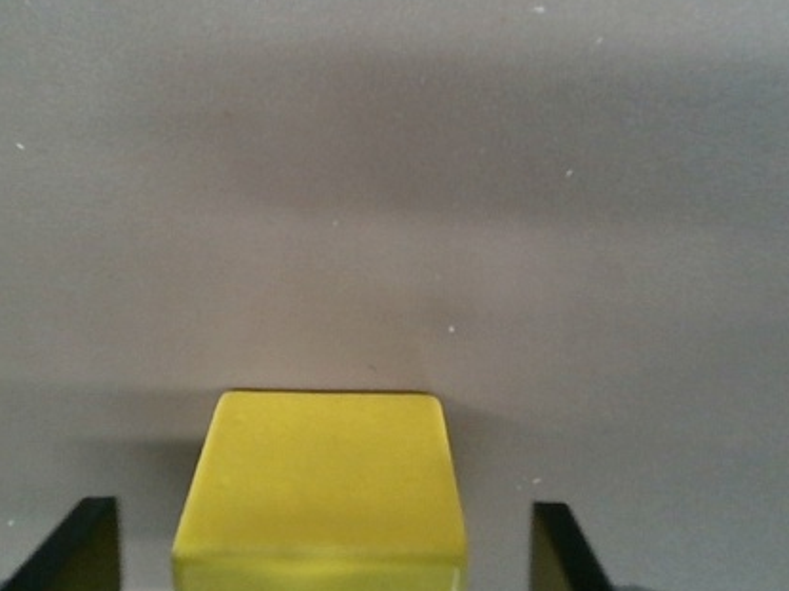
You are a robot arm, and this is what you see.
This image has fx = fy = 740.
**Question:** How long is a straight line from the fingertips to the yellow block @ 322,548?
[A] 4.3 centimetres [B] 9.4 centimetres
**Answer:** [A] 4.3 centimetres

